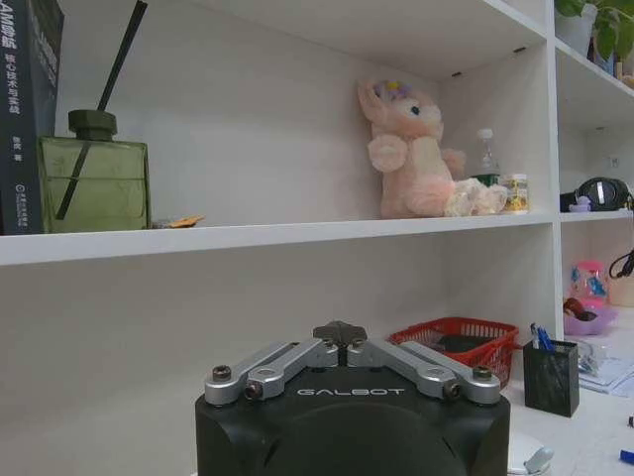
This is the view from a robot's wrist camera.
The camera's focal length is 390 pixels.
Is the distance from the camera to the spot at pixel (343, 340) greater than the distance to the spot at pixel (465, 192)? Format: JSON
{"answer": false}
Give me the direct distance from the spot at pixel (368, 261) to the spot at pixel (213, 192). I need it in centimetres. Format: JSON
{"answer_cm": 33.7}
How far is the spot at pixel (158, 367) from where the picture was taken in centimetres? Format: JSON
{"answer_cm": 52.6}
